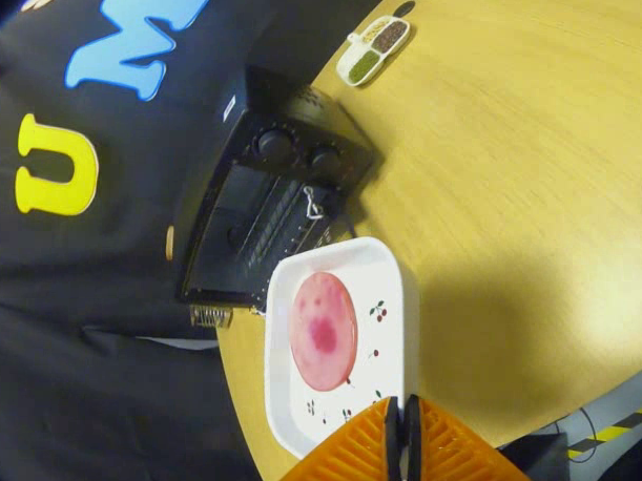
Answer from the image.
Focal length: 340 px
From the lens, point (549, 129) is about 0.239 m away.
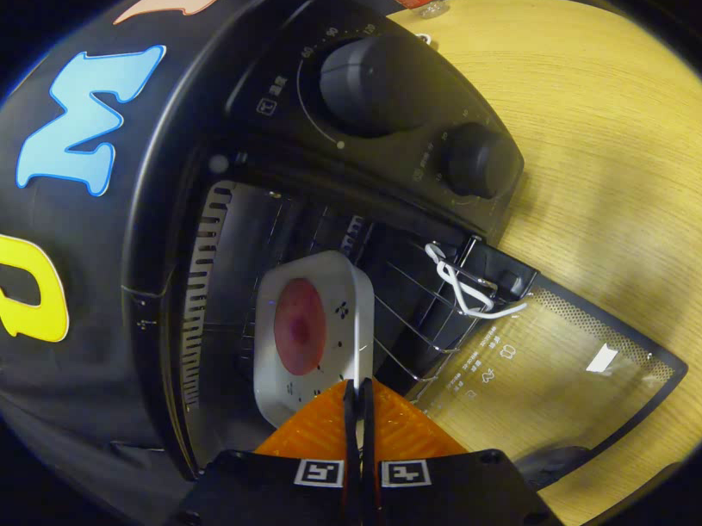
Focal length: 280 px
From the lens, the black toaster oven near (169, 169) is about 0.054 m away.
